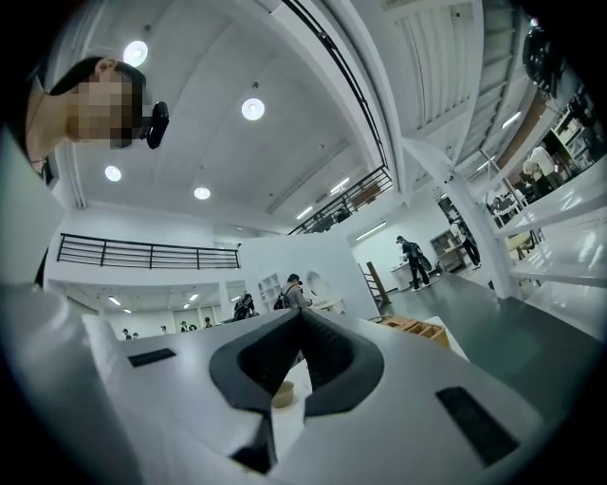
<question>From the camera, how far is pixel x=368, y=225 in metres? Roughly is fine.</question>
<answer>5.0</answer>
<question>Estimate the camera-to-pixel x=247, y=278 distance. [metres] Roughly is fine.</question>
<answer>4.6</answer>
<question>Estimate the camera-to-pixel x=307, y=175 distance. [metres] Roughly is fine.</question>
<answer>6.6</answer>
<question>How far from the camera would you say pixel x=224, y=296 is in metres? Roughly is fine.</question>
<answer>4.2</answer>
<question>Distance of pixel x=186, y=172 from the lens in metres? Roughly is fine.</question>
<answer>4.2</answer>
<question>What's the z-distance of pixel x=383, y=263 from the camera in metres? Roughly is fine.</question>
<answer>4.6</answer>
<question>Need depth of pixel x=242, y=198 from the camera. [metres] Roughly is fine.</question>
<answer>6.5</answer>
